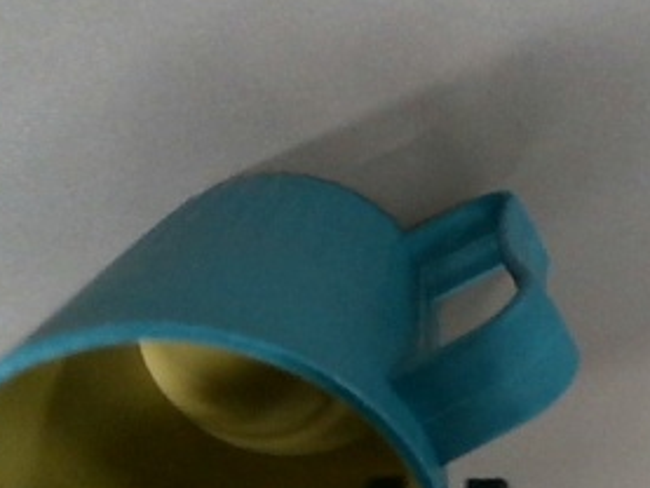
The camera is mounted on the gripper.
- Does the cup located at (280, 278) sit beyond the 0.06 metres mark from the camera? Return JSON.
- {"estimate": true}
- Report the depth value at pixel (569, 195). Report lengths in metres. Round it. Return JSON.
- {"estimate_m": 0.21}
- Which is closest to the camera between pixel (172, 306) and pixel (404, 245)? Return JSON.
- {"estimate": "pixel (172, 306)"}
- How far is it from the cup located at (280, 278) over to pixel (569, 195) (metres)? Round it. Return JSON.
- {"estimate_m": 0.08}
- Distance of pixel (221, 388) from the lens (metres)? Round it. Return JSON.
- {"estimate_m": 0.23}
